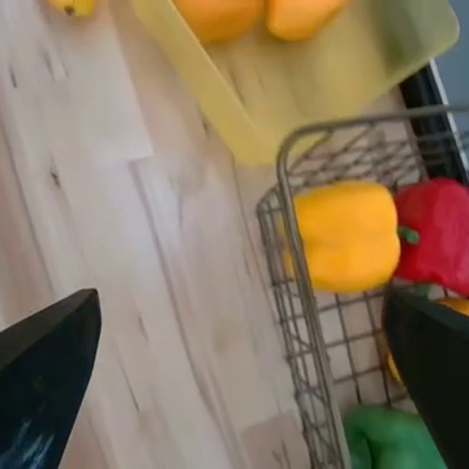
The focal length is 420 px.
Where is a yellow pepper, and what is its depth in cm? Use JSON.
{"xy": [347, 215], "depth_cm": 26.7}
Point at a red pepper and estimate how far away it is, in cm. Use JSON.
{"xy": [451, 259], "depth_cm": 28.4}
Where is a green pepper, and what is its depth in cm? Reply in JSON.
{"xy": [387, 434], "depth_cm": 27.3}
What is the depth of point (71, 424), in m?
0.089
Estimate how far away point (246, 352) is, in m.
0.317
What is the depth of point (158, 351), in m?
0.302
